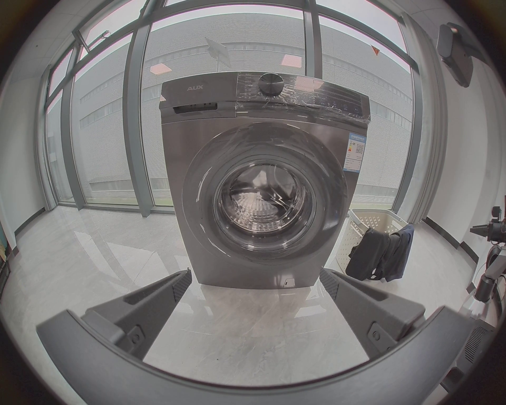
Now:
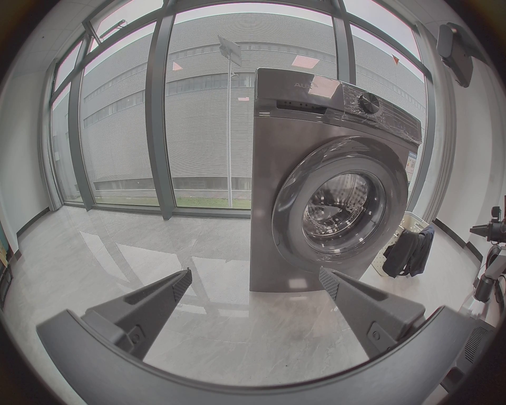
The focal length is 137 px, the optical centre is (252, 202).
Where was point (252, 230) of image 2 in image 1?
[180, 225]
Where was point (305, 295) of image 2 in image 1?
[253, 292]
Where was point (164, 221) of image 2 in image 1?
[142, 218]
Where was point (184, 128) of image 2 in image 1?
[157, 132]
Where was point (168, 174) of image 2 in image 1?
[145, 175]
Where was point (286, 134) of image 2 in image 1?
[185, 135]
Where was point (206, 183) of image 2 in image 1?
hidden
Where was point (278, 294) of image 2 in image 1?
[226, 289]
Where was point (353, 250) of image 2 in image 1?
[286, 249]
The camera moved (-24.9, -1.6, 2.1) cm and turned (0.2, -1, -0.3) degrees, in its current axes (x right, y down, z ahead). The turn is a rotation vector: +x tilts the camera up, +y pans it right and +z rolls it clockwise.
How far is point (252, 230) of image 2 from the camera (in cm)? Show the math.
Same point in image 1: (180, 225)
Lens distortion: too large to triangulate
Estimated depth ≈ 42.5 cm
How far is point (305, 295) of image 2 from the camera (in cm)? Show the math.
Same point in image 1: (253, 292)
Lens distortion: too large to triangulate
Estimated depth ≈ 57.8 cm
